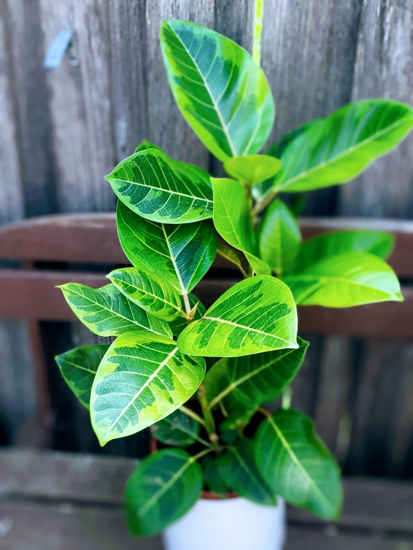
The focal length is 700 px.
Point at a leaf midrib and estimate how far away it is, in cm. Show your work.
Position in the image: (210, 96)
Edge pixels: (169, 27), (235, 155)
Span in the image = √((235 - 169)² + (155 - 27)²) = 144 px
Actual span ≈ 14.0 cm
Distance from the camera = focal length · actual span / span in the image = 700 · 14.0 / 144 = 68.1 cm
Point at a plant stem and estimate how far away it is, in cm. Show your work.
Position in the image: (207, 416)
Edge pixels: (201, 382), (216, 449)
Span in the image = √((216 - 201)² + (449 - 382)²) = 69 px
Actual span ≈ 6.9 cm
Distance from the camera = focal length · actual span / span in the image = 700 · 6.9 / 69 = 70.0 cm
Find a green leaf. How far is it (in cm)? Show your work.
Position in the image: (217, 88)
Edge pixels: (173, 20), (257, 151)
Span in the image = √((257 - 173)² + (151 - 20)²) = 156 px
Actual span ≈ 14.6 cm
Distance from the camera = focal length · actual span / span in the image = 700 · 14.6 / 156 = 65.5 cm
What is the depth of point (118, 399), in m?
0.556
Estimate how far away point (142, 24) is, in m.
0.676
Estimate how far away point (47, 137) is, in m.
0.799
